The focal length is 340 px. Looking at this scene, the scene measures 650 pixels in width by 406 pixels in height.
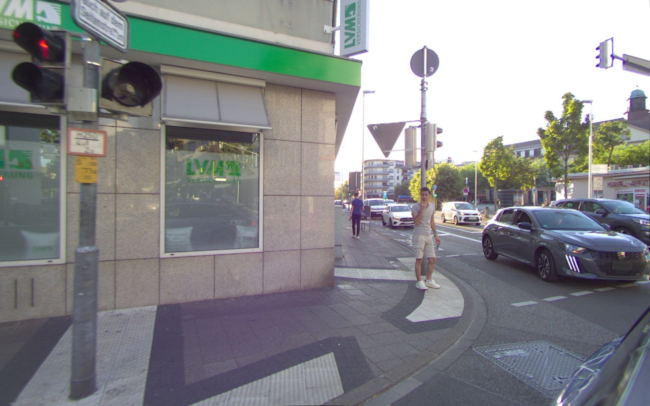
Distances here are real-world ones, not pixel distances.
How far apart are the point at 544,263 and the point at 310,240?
4.92 m

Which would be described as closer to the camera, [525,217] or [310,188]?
[310,188]

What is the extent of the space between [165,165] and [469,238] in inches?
494

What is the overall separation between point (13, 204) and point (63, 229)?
594 mm

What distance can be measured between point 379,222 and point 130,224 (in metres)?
21.3

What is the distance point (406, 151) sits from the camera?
24.0 feet

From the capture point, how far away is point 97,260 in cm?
440

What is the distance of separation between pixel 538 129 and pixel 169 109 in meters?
26.0

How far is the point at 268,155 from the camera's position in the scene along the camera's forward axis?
5.34m

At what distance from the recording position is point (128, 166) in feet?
15.0

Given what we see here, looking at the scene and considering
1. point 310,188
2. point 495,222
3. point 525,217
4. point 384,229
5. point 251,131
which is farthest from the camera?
point 384,229

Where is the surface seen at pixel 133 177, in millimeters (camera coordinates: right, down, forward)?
(-2551, -284, 4589)

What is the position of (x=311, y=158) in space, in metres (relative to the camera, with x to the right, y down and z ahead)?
(-0.16, -0.66, 5.66)

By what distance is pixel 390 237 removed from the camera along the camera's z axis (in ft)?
47.4

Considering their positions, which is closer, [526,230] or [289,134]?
[289,134]

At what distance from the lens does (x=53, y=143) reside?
4209 mm

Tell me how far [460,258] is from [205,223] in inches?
277

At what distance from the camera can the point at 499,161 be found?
1175 inches

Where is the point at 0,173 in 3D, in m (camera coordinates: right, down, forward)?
(-3.83, -0.30, 4.02)

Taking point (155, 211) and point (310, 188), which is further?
point (310, 188)

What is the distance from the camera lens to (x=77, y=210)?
4338mm

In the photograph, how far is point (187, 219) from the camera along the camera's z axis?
488 cm

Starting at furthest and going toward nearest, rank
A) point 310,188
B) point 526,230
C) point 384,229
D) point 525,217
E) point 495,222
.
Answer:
point 384,229, point 495,222, point 525,217, point 526,230, point 310,188
